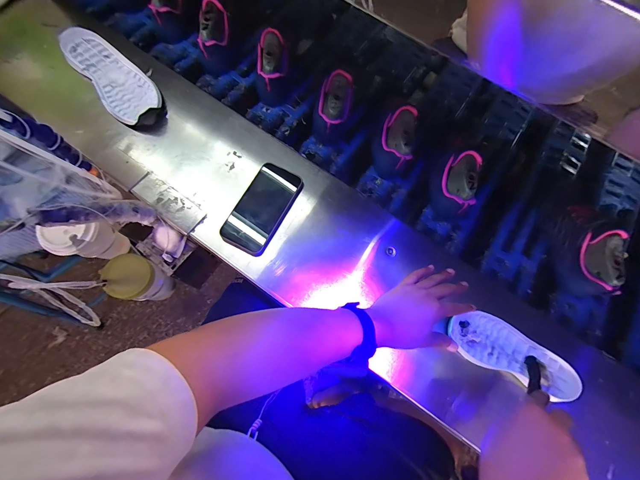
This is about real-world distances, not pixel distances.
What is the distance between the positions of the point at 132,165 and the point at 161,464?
51.3 centimetres

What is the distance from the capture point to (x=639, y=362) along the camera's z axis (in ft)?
1.677

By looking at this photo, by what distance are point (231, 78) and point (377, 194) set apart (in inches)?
17.25

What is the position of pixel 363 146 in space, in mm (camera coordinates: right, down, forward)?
(92, -199, 599)

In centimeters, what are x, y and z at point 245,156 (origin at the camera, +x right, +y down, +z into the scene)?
(-14.1, -15.8, 53.6)

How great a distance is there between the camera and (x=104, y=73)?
57.6 cm

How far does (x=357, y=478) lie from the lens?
529 mm

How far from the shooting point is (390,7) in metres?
0.927

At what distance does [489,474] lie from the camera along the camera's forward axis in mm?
297

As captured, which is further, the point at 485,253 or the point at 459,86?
the point at 459,86

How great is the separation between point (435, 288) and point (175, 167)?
1.666ft

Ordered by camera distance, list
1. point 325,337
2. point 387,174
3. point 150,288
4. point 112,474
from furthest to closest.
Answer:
point 387,174 → point 150,288 → point 325,337 → point 112,474

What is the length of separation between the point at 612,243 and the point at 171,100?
853 mm

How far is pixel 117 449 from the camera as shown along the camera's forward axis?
167 mm

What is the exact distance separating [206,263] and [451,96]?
69.5cm

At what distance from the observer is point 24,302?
32.94 inches

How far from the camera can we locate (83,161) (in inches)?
19.01

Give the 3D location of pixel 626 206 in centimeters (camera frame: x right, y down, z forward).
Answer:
(66.2, -7.2, 60.7)

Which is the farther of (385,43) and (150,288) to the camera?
(385,43)

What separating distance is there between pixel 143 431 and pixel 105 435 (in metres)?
0.021

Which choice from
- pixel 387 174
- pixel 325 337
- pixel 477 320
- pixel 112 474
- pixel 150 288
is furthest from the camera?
pixel 387 174

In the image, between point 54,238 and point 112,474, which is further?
point 54,238

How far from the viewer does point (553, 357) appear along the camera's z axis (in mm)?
444
